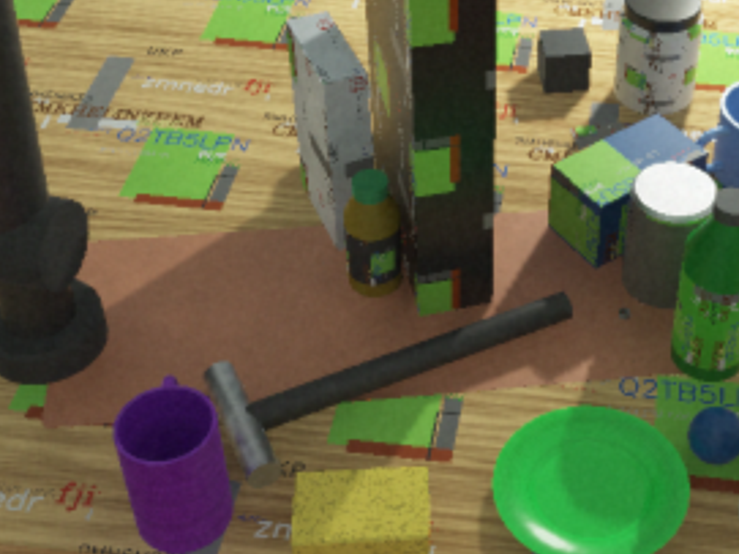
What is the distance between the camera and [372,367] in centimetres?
110.0

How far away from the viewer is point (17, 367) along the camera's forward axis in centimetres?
112.3

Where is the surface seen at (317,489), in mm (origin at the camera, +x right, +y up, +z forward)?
(-36, -152, 1010)

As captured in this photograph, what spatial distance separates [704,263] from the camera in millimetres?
1020

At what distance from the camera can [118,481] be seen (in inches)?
42.13

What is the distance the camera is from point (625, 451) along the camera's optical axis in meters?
1.049

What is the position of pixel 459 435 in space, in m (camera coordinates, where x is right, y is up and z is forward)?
(0.071, -0.124, 1.079)

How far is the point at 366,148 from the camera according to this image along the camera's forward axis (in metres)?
1.163

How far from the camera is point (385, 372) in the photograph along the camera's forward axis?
1.100 metres

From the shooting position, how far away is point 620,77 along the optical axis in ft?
4.398

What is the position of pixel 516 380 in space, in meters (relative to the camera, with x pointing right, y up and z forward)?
(0.120, -0.085, 1.114)

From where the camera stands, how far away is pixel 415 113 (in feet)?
3.330
